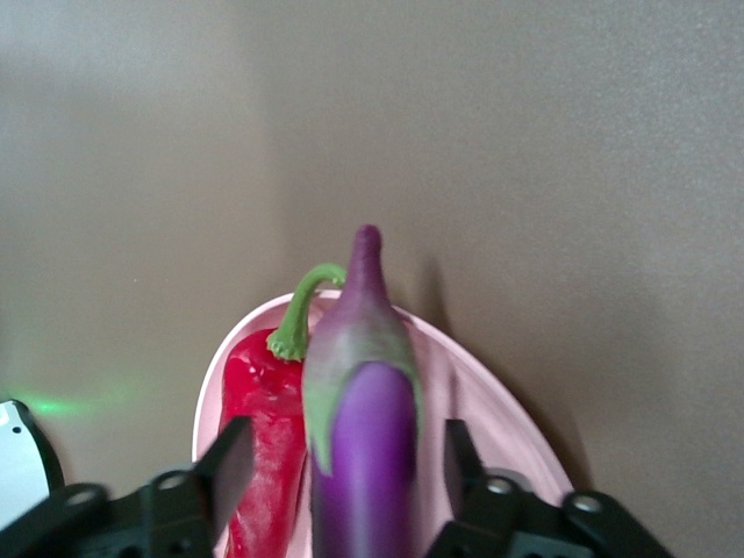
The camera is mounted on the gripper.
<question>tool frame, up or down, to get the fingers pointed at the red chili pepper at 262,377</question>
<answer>up</answer>
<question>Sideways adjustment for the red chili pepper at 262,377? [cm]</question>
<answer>left 3.5 cm</answer>
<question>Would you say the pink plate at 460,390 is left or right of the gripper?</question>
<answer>right</answer>
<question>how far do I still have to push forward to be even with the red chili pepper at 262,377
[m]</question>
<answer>0.016 m</answer>
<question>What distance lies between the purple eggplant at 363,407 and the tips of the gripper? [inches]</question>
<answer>2.0 in</answer>
